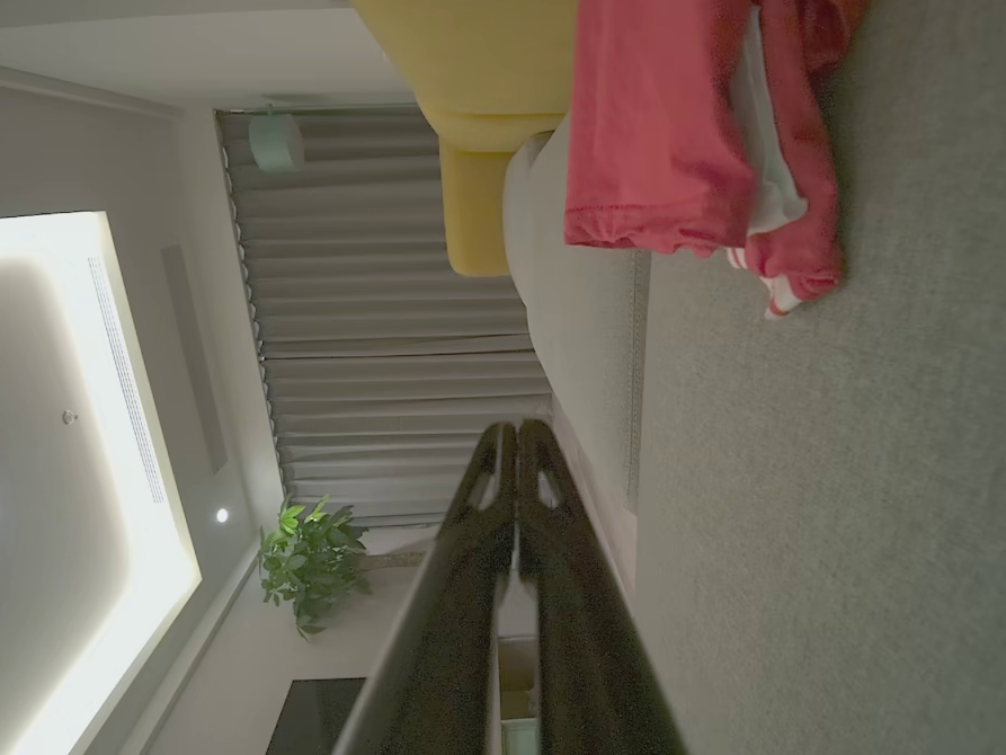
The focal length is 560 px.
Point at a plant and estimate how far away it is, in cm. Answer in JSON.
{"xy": [313, 550], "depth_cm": 340.1}
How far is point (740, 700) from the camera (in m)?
0.24
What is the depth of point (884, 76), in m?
0.15
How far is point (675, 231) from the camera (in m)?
0.20
